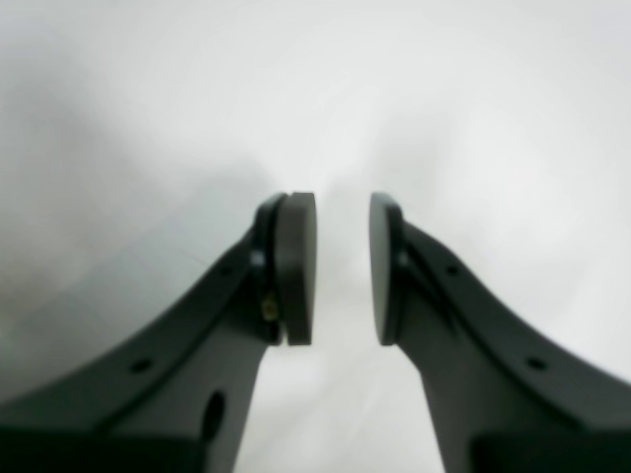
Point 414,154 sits 193mm from the camera.
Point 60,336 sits 178mm from the camera.
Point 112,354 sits 63mm from the camera.
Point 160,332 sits 67mm from the camera.
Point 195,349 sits 63mm from the camera.
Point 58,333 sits 178mm from the camera.
